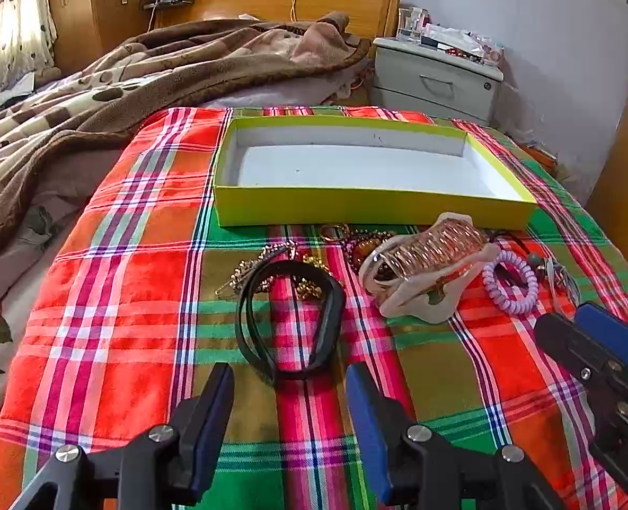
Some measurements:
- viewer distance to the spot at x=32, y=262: 32 centimetres
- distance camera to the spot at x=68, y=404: 12 centimetres
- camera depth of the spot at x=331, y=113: 42 centimetres
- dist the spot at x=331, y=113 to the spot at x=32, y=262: 46 centimetres
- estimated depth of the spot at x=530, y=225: 28 centimetres
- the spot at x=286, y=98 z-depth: 64 centimetres
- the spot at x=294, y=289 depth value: 19 centimetres
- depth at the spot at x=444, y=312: 19 centimetres
